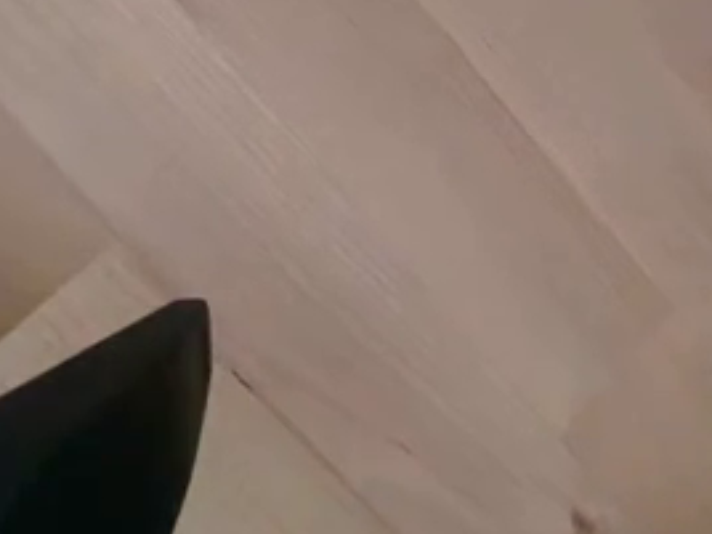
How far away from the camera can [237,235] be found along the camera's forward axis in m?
0.206

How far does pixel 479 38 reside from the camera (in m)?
0.220

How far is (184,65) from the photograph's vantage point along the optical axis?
0.204 metres

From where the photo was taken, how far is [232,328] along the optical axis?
205 millimetres

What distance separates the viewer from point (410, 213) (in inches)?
8.46

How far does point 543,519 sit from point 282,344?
80 mm

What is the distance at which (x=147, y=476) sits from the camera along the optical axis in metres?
0.089

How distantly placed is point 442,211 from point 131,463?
14.3 centimetres

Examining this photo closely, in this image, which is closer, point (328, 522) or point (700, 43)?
point (328, 522)

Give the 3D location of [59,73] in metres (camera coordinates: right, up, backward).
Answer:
(-0.068, 0.045, -0.198)

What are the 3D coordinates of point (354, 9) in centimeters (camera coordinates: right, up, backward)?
(0.0, 6.5, -21.3)

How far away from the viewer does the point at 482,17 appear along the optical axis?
0.220 metres

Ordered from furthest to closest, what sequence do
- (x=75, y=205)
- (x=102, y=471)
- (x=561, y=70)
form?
(x=561, y=70)
(x=75, y=205)
(x=102, y=471)

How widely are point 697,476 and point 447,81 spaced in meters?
0.124

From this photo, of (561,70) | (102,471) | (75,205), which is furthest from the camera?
(561,70)

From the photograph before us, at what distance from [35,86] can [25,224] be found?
0.032 m

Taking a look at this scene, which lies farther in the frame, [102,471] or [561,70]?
[561,70]

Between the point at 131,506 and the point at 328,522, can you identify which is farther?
the point at 328,522

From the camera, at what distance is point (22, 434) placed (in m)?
0.073

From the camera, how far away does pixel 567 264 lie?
0.733ft

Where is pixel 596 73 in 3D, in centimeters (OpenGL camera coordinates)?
(6.5, 5.3, -22.6)
